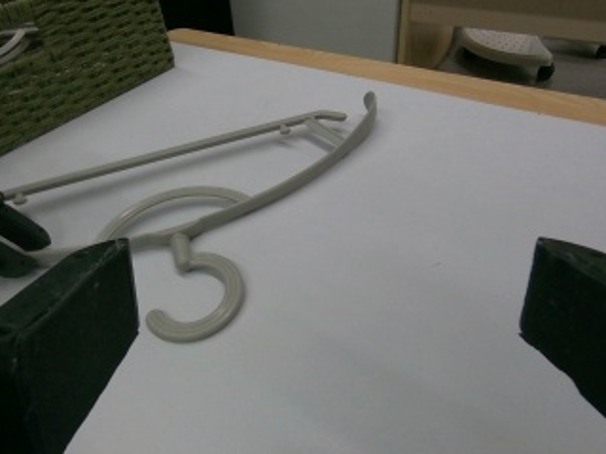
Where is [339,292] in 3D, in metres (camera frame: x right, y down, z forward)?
(0.023, 0.040, 0.257)

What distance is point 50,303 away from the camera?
6.4 centimetres

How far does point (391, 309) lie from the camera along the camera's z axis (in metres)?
0.245

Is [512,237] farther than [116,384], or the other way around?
[512,237]

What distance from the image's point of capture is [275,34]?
1.671 meters

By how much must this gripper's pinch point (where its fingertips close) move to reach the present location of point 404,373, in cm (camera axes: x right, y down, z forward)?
(4.7, 7.0, 10.3)

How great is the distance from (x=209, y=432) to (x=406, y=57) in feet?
5.097

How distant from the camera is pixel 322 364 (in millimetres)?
223

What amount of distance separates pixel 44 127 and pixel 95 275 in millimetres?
438

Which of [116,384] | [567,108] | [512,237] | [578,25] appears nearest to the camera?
[116,384]

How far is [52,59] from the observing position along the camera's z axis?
0.412m

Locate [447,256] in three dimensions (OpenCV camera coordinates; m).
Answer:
(0.094, 0.019, 0.272)

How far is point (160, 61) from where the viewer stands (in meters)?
0.511

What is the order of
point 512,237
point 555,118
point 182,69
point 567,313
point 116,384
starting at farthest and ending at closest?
point 182,69
point 555,118
point 512,237
point 116,384
point 567,313

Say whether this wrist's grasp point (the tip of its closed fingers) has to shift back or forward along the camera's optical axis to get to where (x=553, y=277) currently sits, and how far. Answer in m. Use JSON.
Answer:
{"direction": "back", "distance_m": 0.026}

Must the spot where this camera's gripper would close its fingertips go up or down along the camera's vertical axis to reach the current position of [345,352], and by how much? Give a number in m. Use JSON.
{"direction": "down", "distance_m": 0.063}

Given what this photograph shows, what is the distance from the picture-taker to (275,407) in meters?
0.207

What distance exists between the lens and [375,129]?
1.271ft

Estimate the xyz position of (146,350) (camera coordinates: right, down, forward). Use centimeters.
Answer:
(-9.0, 7.2, 23.5)

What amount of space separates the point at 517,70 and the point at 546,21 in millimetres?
595

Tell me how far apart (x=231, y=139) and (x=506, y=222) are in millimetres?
238

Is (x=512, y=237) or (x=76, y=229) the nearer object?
(x=512, y=237)

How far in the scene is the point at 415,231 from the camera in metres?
0.290

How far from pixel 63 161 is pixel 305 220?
254mm

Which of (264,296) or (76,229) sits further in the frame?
(76,229)

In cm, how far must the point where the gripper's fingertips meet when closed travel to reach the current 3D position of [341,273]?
15.7

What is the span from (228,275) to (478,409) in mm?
159
